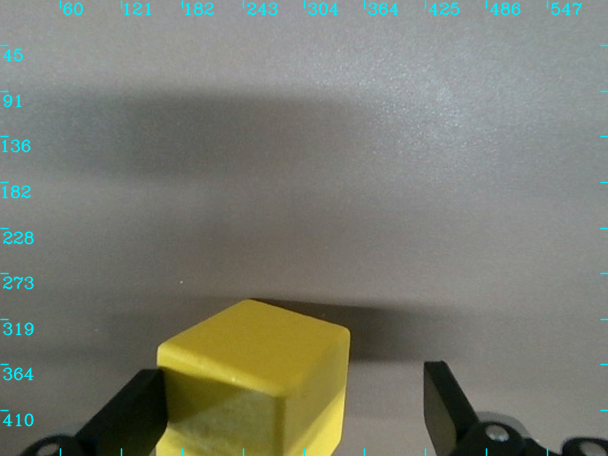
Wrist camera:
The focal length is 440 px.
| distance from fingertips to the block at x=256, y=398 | 3.7 centimetres |
